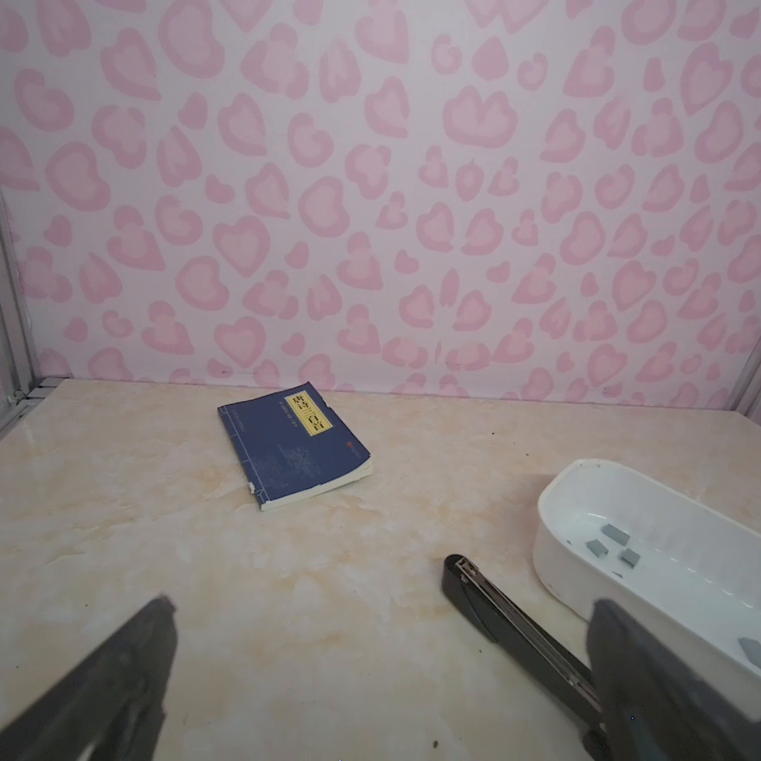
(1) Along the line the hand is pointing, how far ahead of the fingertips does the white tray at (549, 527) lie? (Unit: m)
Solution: That'd be 0.206 metres.
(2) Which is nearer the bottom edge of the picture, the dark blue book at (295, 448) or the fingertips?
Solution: The fingertips are nearer the bottom of the picture than the dark blue book at (295, 448).
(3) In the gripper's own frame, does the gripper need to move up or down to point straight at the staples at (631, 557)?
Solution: In the gripper frame, the vertical direction toward the staples at (631, 557) is down.
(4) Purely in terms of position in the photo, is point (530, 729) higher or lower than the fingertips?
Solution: In the photo, point (530, 729) appears lower than the fingertips.
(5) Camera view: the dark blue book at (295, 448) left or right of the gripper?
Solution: Hmm, left.
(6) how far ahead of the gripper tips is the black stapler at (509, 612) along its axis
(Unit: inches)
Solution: Approx. 6.1 inches.
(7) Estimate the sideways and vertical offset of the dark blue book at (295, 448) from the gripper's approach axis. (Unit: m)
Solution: Shift 0.090 metres left and 0.202 metres down.
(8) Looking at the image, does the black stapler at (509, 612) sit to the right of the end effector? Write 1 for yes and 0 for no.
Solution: 1
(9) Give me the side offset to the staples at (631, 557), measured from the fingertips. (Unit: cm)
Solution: Maybe 25.6 centimetres right.
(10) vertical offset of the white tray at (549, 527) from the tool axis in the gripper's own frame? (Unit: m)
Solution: The up/down offset of the white tray at (549, 527) from the tool axis, in gripper coordinates, is 0.178 metres down.
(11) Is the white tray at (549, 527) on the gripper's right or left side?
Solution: Going by the photo, right.
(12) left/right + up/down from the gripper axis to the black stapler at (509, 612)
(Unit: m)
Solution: Move the gripper 0.105 metres right and 0.210 metres down.
